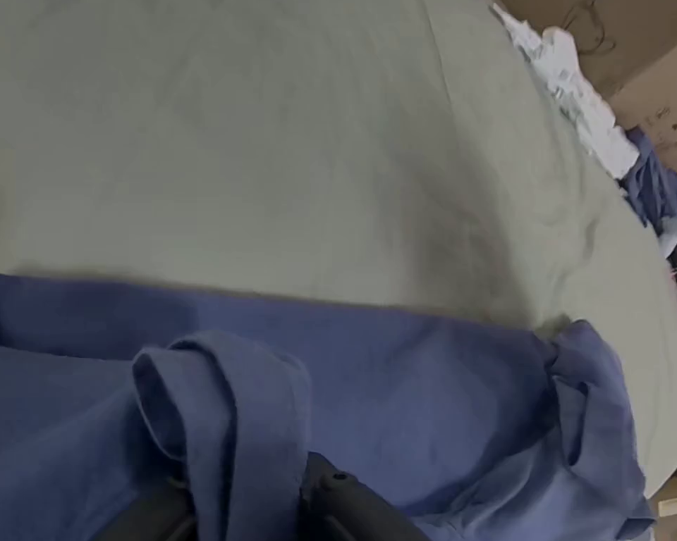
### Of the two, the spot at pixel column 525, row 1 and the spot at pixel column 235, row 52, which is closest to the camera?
the spot at pixel column 235, row 52

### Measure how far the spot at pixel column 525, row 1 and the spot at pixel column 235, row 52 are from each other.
roughly 85 cm

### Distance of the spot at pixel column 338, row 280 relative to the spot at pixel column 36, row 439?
roughly 16 cm

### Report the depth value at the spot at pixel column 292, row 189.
roughly 22 cm

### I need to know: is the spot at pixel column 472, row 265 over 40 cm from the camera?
no

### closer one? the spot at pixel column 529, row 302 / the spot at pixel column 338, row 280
the spot at pixel column 338, row 280

